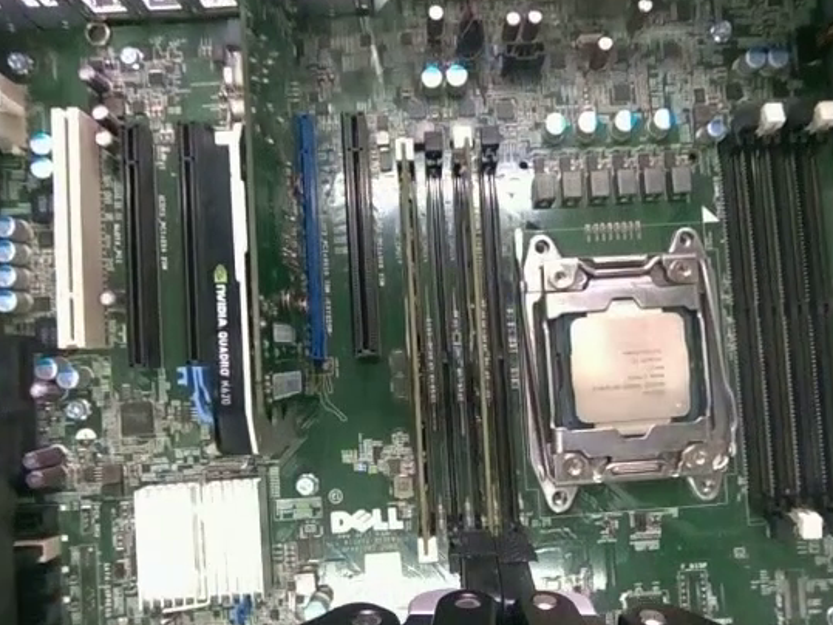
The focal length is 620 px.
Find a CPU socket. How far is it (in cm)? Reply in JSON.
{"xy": [628, 393], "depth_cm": 22.3}
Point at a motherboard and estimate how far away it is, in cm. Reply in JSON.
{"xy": [476, 254], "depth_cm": 23.0}
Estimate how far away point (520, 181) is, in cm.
23.4
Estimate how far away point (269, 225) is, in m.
0.17
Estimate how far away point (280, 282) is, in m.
0.18
